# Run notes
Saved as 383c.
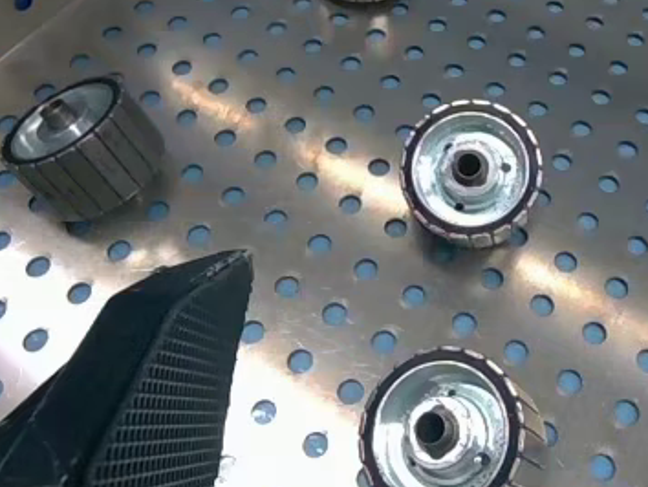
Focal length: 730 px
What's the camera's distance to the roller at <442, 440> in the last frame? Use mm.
161 millimetres.
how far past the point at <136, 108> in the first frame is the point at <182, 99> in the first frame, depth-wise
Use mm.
35 millimetres.
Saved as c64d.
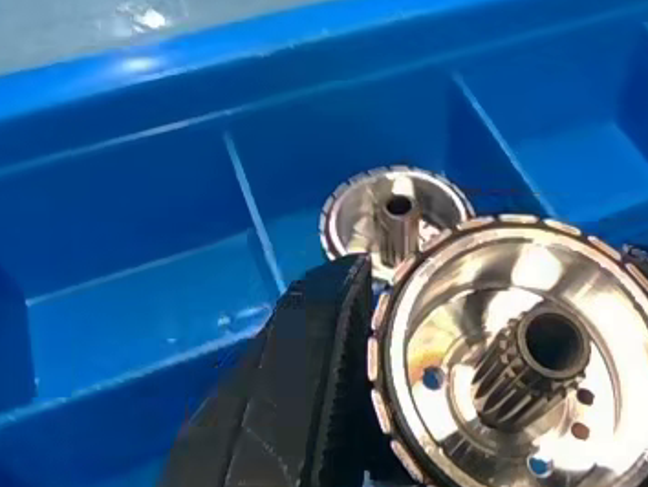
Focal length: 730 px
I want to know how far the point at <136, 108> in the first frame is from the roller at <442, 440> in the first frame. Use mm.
129 millimetres.
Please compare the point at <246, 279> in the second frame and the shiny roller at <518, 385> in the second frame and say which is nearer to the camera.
The shiny roller at <518, 385> in the second frame.
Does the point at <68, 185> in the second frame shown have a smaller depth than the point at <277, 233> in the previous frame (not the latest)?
Yes.
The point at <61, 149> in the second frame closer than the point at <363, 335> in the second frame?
No.
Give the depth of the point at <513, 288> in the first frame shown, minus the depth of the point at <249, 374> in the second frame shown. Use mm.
134 millimetres.
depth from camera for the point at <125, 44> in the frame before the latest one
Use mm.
267 millimetres.
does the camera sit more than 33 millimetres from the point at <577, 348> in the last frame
Yes.
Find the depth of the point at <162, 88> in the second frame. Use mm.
143 millimetres.
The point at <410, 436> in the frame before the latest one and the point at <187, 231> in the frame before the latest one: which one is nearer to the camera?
The point at <410, 436> in the frame before the latest one.
